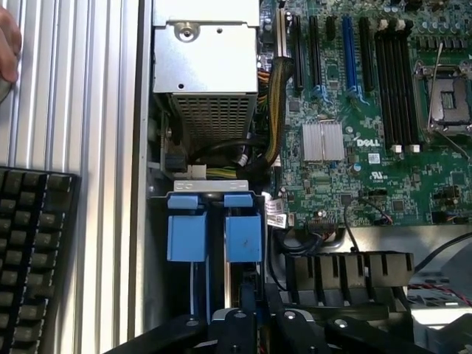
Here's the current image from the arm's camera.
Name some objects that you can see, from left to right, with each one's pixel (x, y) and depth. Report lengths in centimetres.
1. black keyboard: [37, 209], 28.6 cm
2. silver heat sink: [205, 51], 17.3 cm
3. silver heat sink: [321, 141], 30.8 cm
4. green motherboard: [338, 80], 32.9 cm

